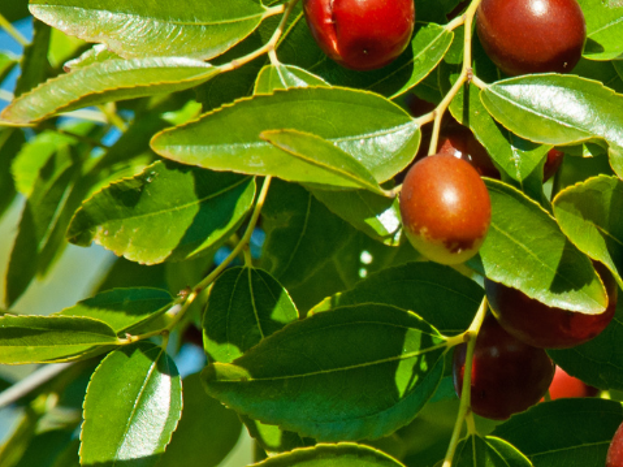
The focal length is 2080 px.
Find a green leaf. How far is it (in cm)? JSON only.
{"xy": [297, 112], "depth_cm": 34.2}
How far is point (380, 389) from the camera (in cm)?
36.6
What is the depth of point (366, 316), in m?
0.363
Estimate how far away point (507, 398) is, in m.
0.382
